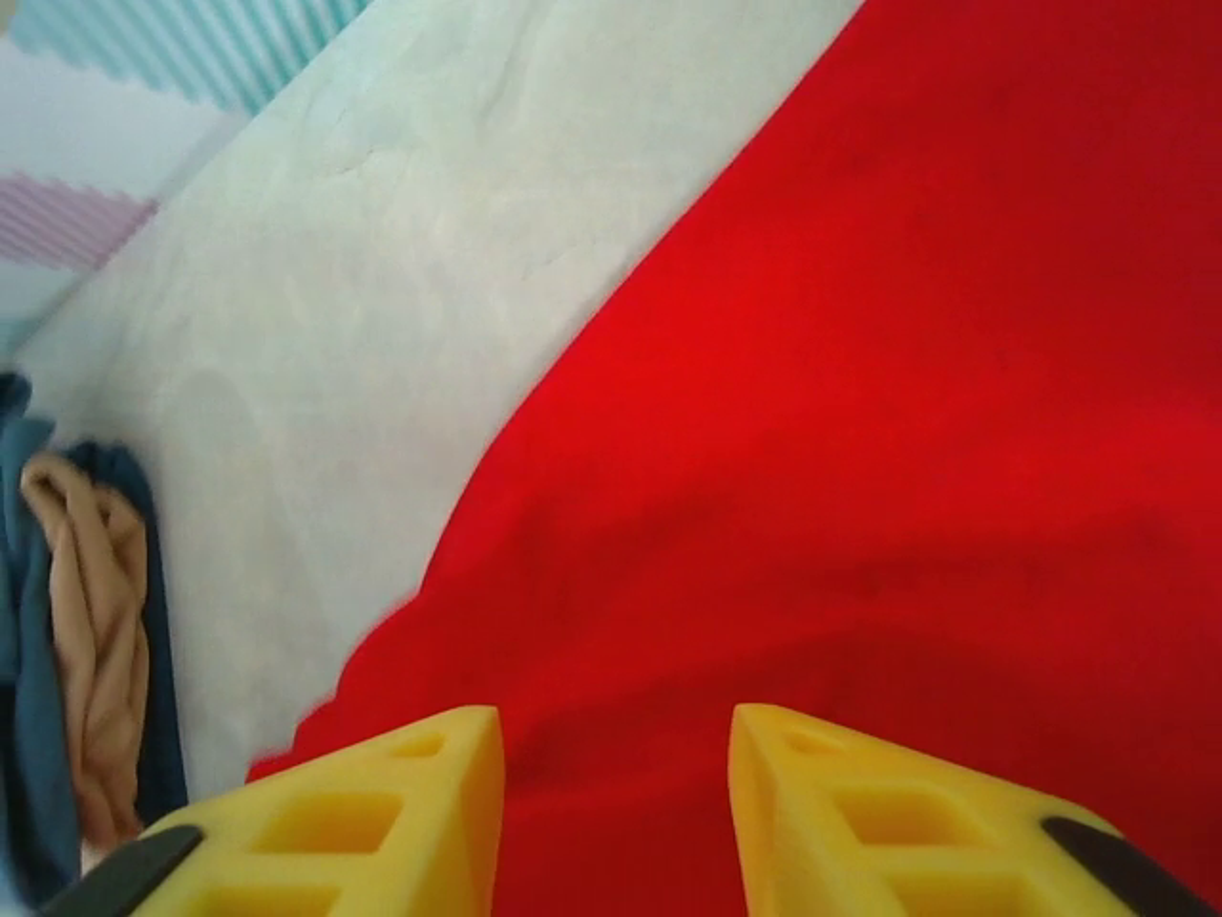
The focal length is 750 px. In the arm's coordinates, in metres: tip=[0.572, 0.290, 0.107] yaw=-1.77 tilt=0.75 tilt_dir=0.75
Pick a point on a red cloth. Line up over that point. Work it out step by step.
Red cloth: at (871, 467)
Spot straight below the gripper: (849, 609)
Gap right in the picture ≈ 0.006 m
Gap up in the picture ≈ 0.030 m
Picture right, in the arm's axes = (cos(yaw), sin(yaw)) = (cos(-1.77), sin(-1.77)) = (-0.198, -0.980)
Picture up, in the arm's axes = (-sin(yaw), cos(yaw)) = (0.980, -0.198)
Move = gap right * picture right + gap up * picture up = 0.006 * (-0.198, -0.980) + 0.030 * (0.980, -0.198) = (0.028, -0.012) m
Target = tip + move = (0.572, 0.290) + (0.028, -0.012) = (0.600, 0.278) m
Length of the move = sqrt(0.028^2 + (-0.012)^2) = 0.030 m
Lined up to begin with (within 0.02 m)? 0.030 >= 0.02, so no
